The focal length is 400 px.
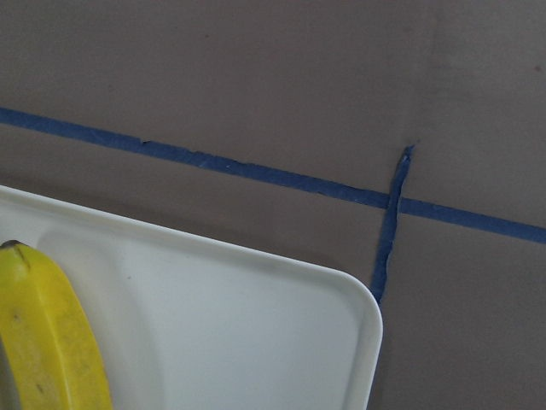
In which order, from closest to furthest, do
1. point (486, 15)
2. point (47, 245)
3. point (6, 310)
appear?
point (6, 310), point (47, 245), point (486, 15)

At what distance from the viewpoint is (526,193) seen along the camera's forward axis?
25.7 cm

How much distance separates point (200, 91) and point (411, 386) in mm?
228

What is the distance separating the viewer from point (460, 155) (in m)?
0.258

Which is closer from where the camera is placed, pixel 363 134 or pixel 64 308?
pixel 64 308

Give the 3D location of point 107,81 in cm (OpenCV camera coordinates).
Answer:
(-10.8, -8.2, 25.8)

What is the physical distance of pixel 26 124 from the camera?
25.4 centimetres

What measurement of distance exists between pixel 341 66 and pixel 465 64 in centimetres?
8.3

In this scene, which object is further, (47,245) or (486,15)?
(486,15)

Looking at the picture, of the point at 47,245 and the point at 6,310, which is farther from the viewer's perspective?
the point at 47,245

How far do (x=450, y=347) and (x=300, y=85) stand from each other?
19.1cm

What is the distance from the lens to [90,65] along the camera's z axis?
10.21 inches

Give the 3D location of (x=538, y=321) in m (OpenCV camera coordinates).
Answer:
(0.167, 0.072, 0.249)

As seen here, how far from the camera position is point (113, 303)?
24.3cm

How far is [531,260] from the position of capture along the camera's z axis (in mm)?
252

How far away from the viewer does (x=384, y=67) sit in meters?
0.263

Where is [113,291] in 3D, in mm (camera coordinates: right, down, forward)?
(-98, 52, 243)

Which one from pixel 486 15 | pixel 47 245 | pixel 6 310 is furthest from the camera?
pixel 486 15

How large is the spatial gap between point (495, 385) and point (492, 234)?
0.093m

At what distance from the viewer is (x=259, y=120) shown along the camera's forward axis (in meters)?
0.258

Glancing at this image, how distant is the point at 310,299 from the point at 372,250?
1.97 inches

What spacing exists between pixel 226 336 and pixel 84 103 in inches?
6.84

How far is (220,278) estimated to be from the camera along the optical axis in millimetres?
244
